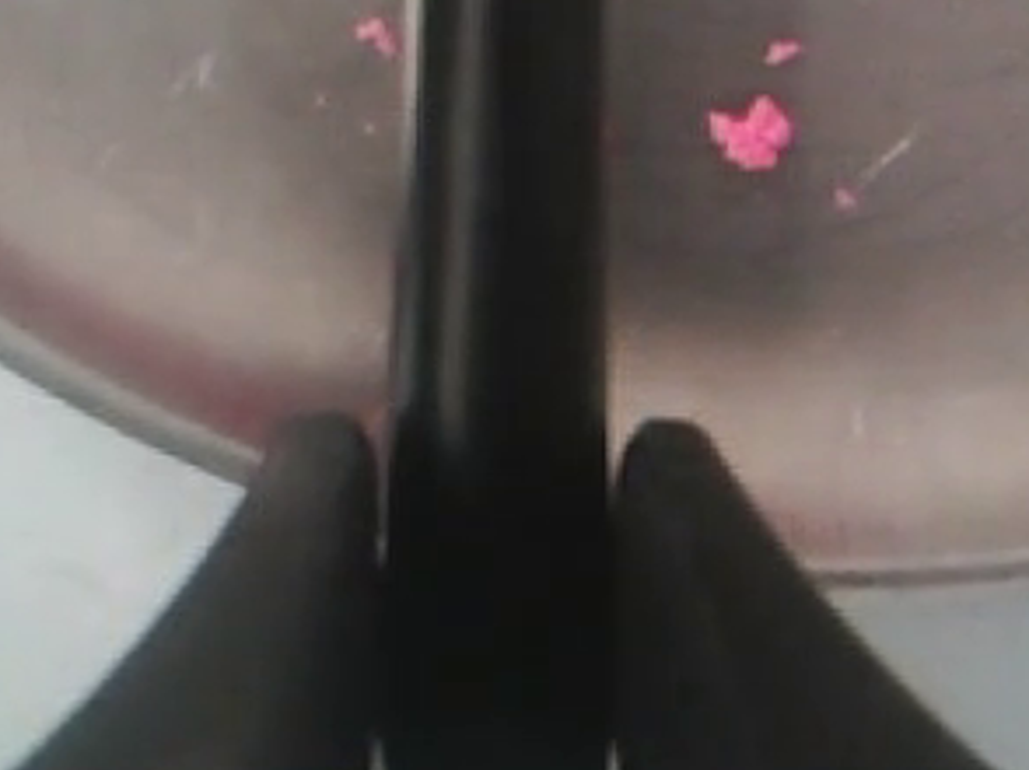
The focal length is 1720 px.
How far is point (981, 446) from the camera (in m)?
0.15
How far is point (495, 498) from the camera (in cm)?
10.4
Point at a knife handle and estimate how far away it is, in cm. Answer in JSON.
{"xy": [505, 120], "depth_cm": 12.6}
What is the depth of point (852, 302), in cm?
15.1
